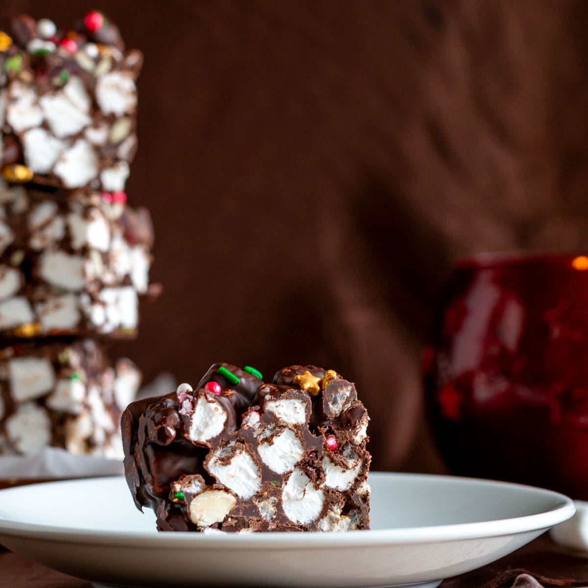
**What gripper opening do I need for the white marshmallow piece at (67, 109)?**
0.6 in

